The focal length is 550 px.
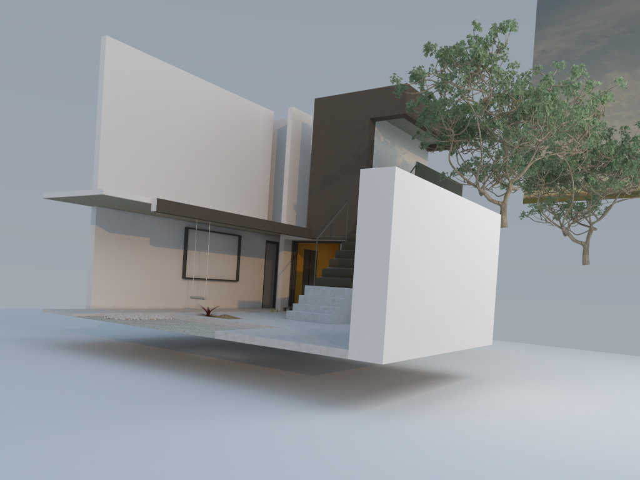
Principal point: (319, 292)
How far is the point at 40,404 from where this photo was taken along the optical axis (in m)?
6.19

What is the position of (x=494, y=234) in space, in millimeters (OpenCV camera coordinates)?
(3071, -1014, 9735)

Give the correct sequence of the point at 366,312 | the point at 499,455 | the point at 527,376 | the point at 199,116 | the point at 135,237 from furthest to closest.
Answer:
the point at 199,116 > the point at 135,237 > the point at 527,376 > the point at 366,312 > the point at 499,455

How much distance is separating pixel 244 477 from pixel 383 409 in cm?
308

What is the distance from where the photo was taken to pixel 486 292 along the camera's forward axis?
9.59 meters

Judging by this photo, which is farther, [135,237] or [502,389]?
[135,237]

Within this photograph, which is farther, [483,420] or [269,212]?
[269,212]

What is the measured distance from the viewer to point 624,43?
21079mm

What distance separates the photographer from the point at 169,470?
4394 millimetres

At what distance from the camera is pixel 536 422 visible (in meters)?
6.89

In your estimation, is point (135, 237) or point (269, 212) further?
point (269, 212)

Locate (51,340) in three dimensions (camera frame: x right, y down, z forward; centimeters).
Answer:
(-563, 101, 1156)

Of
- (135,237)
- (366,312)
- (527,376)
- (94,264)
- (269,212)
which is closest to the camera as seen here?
(366,312)

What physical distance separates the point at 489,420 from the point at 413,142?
10928 mm

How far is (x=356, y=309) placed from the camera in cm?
680

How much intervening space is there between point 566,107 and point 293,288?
8.67 metres

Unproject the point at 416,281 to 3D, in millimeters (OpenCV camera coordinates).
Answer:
(1263, -139, 7217)

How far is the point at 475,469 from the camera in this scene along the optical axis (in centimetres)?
490

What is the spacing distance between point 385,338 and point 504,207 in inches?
259

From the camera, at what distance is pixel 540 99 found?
37.7ft

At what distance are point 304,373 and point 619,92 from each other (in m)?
18.9

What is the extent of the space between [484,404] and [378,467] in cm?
348

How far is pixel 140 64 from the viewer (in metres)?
12.4
